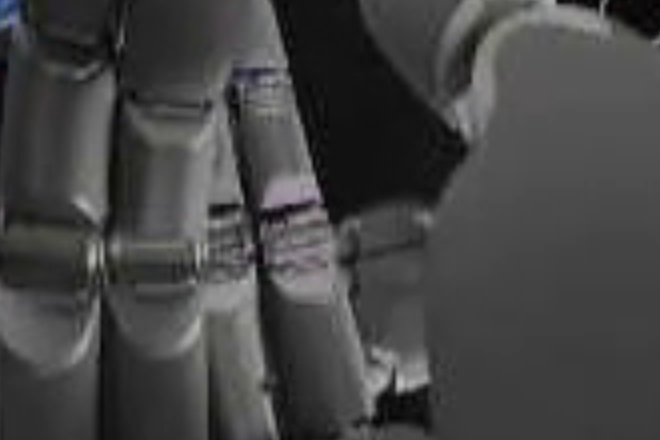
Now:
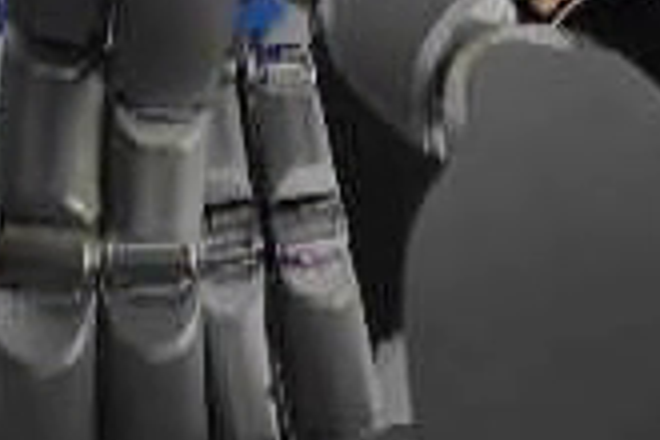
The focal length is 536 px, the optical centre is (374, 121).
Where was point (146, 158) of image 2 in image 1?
moved
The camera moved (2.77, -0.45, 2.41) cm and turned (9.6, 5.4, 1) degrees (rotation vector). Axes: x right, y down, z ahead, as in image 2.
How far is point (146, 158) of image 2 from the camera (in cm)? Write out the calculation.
Same point in image 1: it moved, so can't triangulate
Depth by eye ~ 8.0 cm
